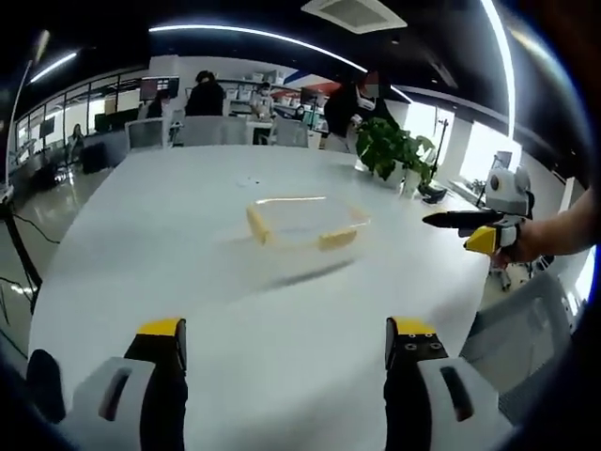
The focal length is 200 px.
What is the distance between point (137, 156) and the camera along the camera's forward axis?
26.80 inches

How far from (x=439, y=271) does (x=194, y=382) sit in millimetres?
451

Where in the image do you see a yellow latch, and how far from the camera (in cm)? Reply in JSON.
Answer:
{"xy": [257, 225], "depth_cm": 24.6}

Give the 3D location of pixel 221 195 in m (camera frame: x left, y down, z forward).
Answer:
(0.173, -0.074, 0.441)

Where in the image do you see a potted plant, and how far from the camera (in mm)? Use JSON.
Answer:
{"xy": [393, 150], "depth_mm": 674}

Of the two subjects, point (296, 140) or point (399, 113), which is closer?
point (296, 140)

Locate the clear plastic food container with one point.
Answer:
(305, 225)

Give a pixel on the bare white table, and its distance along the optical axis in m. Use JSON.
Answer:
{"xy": [141, 235], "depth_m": 0.271}

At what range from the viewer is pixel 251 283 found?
0.244 meters

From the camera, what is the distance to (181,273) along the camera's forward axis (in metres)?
0.231

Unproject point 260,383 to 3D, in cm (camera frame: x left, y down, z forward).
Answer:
(3.2, 14.3, 13.9)

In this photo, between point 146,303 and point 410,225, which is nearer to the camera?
point 146,303

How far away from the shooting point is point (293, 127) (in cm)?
264.0

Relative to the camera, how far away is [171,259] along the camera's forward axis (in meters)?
0.246

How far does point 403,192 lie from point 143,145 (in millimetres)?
2174

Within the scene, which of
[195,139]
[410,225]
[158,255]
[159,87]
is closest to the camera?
[158,255]

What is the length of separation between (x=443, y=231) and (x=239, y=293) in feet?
2.067

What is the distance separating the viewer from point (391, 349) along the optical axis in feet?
0.265

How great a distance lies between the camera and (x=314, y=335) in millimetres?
195

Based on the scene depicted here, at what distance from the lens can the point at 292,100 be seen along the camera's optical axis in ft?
14.940

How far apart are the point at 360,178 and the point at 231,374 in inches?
32.47
